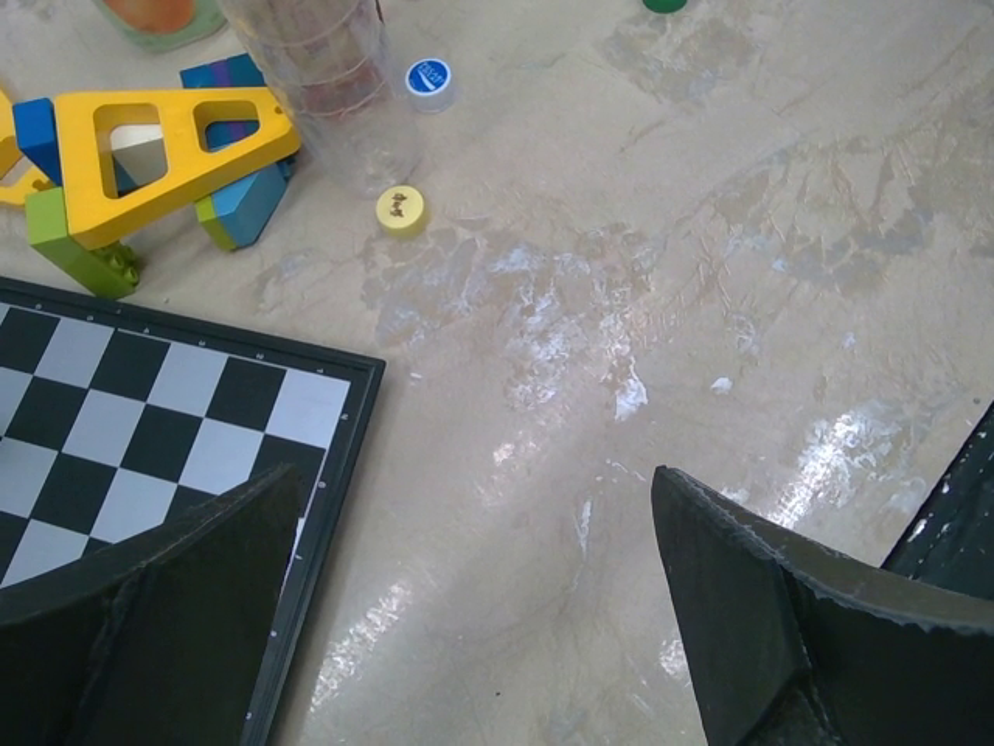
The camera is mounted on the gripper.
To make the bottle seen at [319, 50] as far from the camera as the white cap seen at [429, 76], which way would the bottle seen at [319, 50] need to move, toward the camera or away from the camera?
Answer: away from the camera
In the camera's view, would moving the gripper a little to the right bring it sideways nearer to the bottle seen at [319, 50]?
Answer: no
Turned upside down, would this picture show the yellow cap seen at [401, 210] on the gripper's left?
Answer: no
